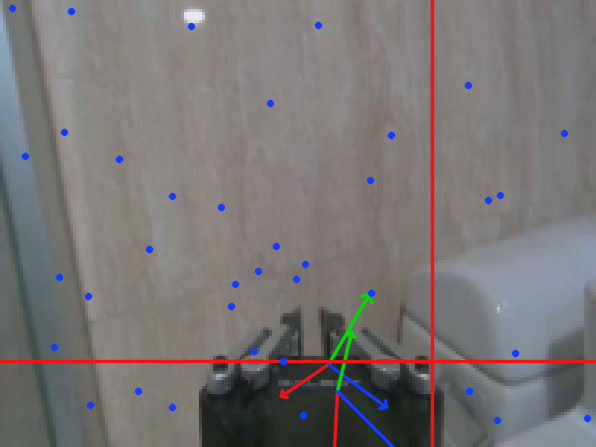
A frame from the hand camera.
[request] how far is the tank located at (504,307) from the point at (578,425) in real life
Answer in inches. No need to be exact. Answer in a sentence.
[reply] distance from the point at (578,425) to the tank located at (504,307) is roughly 3 inches
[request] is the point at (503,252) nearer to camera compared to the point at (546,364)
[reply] no
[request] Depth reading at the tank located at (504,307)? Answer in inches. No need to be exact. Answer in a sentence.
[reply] The distance between the camera and the tank located at (504,307) comes out to 10 inches.
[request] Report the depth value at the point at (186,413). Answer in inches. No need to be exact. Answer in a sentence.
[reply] The point at (186,413) lies at roughly 14 inches from the camera.
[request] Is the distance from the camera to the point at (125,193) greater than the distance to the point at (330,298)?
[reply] no
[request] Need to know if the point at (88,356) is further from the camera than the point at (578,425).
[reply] yes
